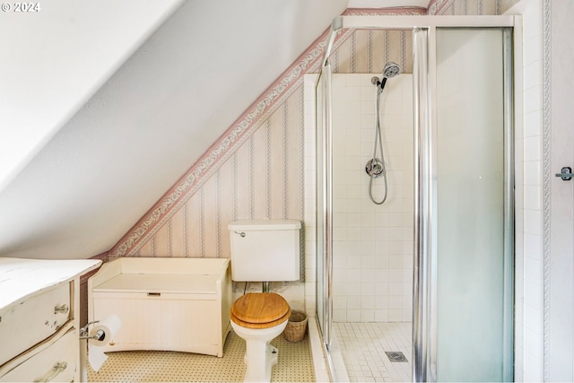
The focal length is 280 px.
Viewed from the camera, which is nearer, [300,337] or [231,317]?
[231,317]

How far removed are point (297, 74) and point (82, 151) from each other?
1610 millimetres

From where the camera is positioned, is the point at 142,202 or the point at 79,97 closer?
the point at 79,97

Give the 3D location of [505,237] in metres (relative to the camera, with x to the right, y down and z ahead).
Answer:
(0.92, 0.19, 1.17)

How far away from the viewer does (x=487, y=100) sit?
1.15m

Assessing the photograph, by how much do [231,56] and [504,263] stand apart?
1508 mm

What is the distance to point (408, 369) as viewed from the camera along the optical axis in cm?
162

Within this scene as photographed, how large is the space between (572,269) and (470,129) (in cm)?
61

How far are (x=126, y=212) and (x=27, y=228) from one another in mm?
652

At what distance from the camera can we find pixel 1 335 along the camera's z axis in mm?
708

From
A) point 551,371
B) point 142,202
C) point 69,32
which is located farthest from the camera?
point 142,202

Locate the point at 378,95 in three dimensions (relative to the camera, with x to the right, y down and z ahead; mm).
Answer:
(685, -722, 2086)

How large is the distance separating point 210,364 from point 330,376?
756mm

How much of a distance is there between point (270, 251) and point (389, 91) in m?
1.48

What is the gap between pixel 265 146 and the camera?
2197mm

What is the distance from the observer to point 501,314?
46.0 inches

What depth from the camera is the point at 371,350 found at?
1.80 metres

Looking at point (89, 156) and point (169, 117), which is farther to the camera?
point (169, 117)

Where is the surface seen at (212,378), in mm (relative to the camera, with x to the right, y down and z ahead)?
(-438, 1097, 1622)

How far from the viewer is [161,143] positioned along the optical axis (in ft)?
4.83

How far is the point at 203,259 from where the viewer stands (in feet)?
7.14

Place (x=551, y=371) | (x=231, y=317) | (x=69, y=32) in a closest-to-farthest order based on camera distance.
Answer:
(x=69, y=32) < (x=551, y=371) < (x=231, y=317)

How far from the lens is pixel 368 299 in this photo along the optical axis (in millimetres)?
2150
